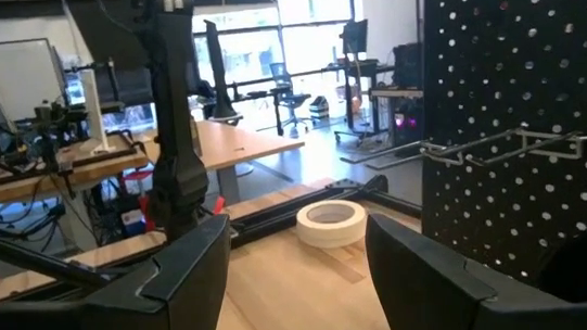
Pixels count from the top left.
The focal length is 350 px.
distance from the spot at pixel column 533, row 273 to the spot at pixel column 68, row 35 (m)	4.64
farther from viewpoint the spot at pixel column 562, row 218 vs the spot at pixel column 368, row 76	spot at pixel column 368, row 76
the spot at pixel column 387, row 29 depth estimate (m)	3.87
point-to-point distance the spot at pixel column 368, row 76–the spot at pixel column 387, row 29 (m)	0.54
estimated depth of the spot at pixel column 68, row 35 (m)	3.77
